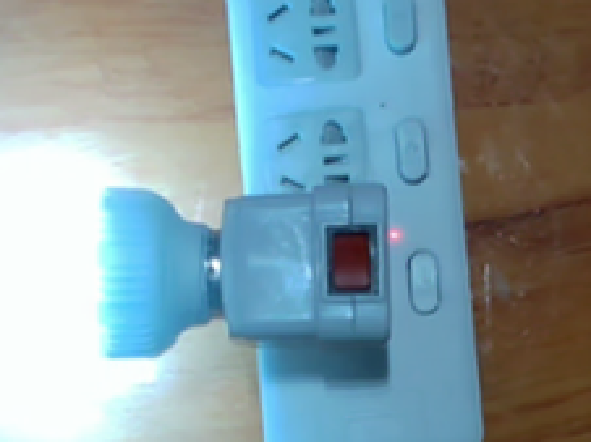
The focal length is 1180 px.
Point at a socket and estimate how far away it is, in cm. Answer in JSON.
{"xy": [304, 6], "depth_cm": 37.8}
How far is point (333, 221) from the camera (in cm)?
31.5
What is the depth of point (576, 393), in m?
0.404
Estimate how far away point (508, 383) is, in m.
0.405
